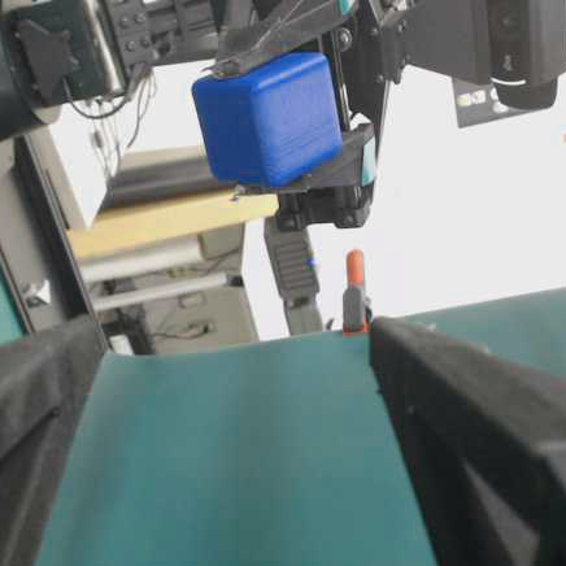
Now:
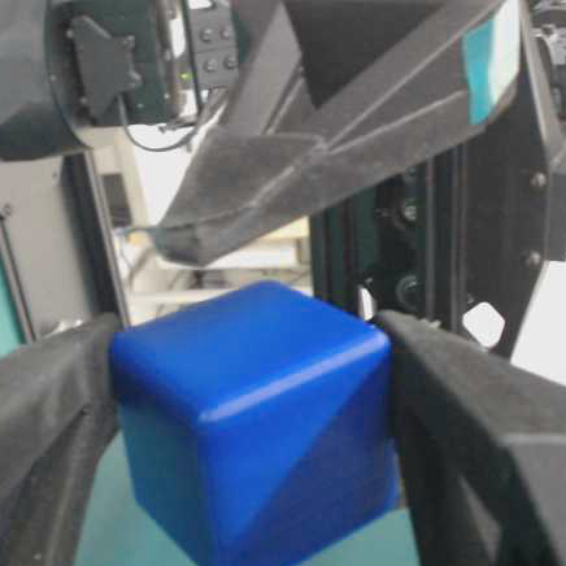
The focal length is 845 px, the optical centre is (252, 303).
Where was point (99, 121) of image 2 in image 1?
[48, 102]
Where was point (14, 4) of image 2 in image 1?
out of view
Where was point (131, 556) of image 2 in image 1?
[127, 455]
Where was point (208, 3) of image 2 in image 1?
out of view
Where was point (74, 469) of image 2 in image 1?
on the gripper
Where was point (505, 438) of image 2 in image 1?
on the gripper
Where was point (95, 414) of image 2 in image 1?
on the gripper
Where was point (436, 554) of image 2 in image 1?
on the gripper
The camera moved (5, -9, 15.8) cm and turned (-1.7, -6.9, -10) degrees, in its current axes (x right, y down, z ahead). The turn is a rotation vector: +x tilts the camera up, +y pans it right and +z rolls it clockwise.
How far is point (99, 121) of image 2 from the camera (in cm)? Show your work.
Same point in image 1: (48, 102)
Lens distortion: small
Without the rotation = (48, 102) rotated by (1.7, 6.9, 10) degrees = (191, 56)
Shift in x = 191 - 99 = 92 px
Pixels from centre = 191 - 252 = -61 px
Depth = (focal length × move right - pixels from centre × move ahead) / shift = (845 × 5 - (-61) × 15.8) / 92 = (4225 - (-963.8)) / 92 = 5188.8 / 92 = 56.4 cm
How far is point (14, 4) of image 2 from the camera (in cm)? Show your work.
Same point in image 1: out of view, so can't triangulate
Estimated depth ≈ 52.2 cm
